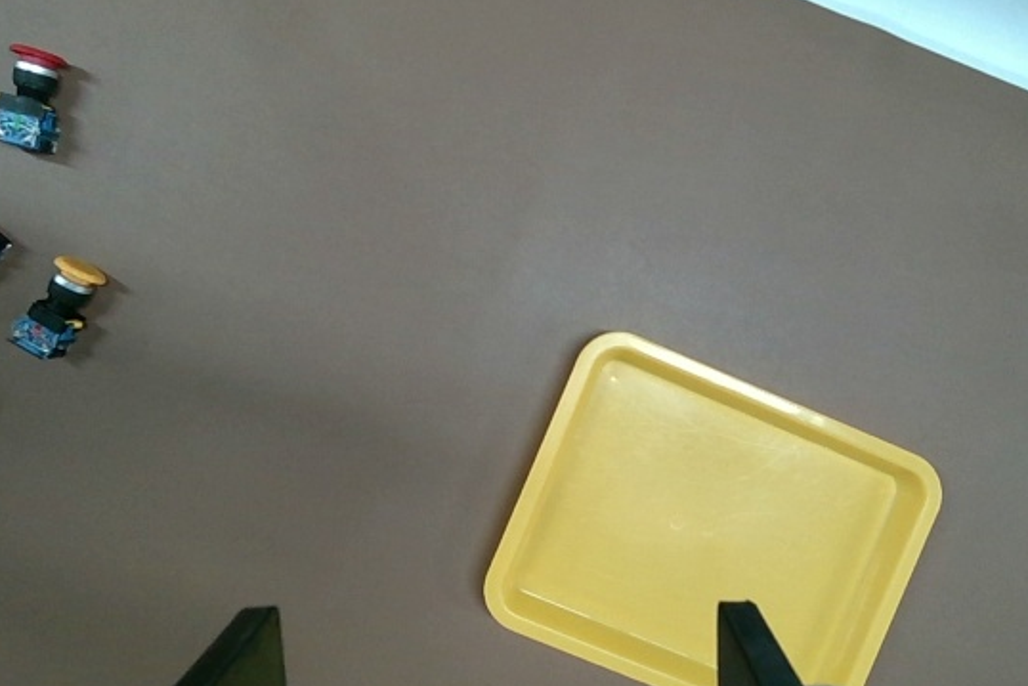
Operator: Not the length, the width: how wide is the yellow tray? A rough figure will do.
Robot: ~0.33 m.
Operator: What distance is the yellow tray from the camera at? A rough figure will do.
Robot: ~0.64 m.
